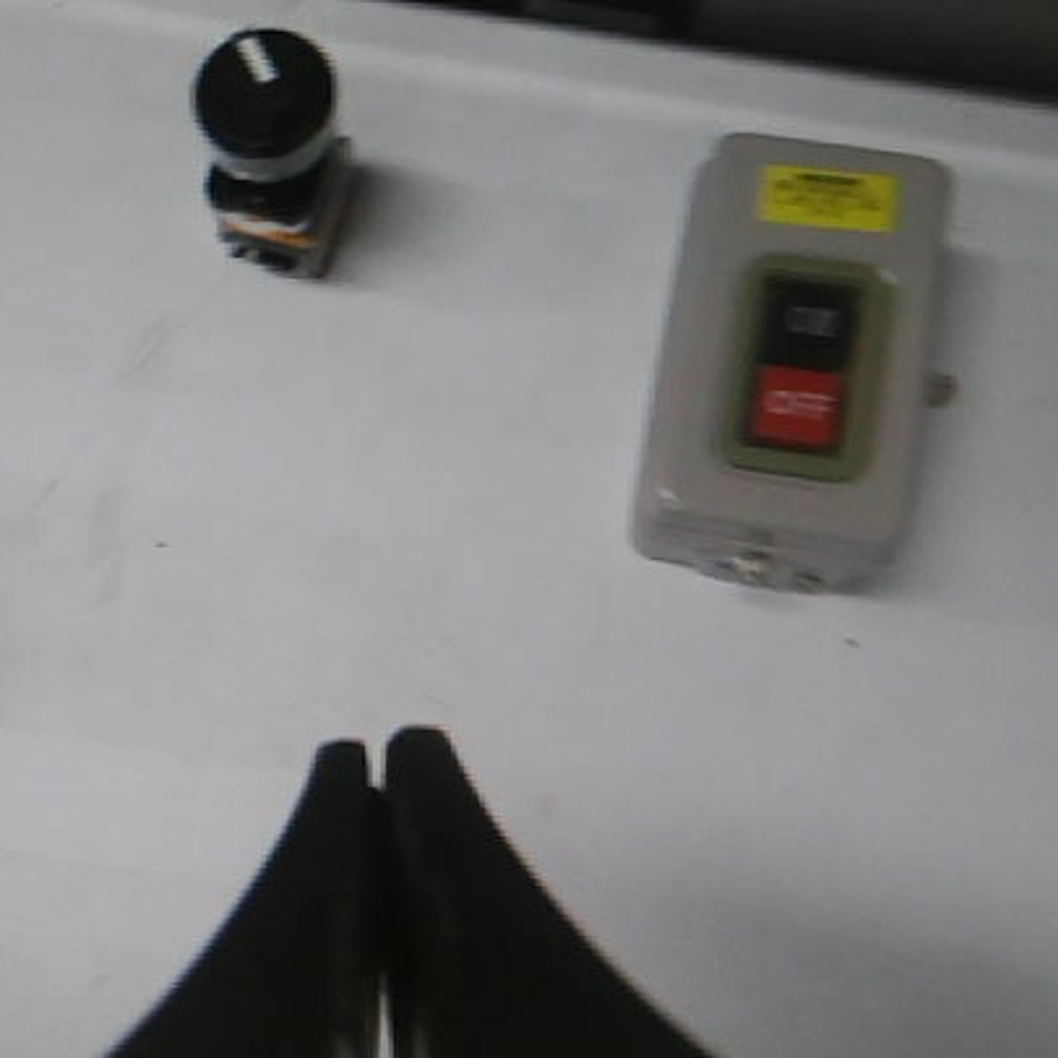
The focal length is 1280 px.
Prompt: The switch box at pixel (793, 366) — how long is it? Tell me briefly.
Response: About 108 millimetres, I think.

